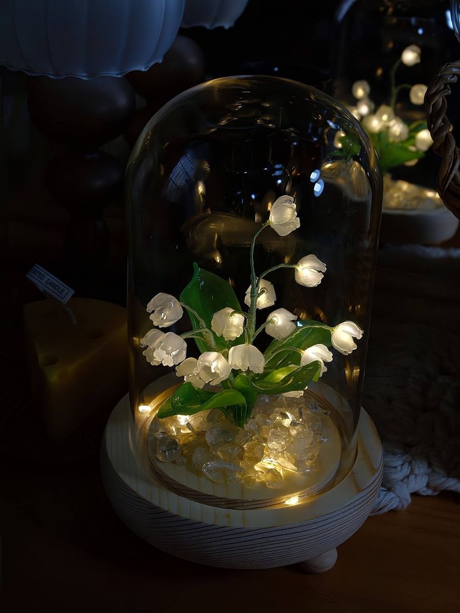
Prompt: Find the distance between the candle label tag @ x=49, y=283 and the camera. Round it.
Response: 47 cm

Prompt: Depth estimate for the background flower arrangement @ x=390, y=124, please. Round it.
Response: 68 cm

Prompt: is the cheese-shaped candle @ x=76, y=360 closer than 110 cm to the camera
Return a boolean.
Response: True

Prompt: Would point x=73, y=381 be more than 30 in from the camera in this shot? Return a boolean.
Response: False

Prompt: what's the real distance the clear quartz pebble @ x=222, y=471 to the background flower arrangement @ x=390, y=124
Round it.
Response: 35 cm

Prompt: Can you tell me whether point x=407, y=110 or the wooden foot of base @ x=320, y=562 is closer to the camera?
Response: The wooden foot of base @ x=320, y=562

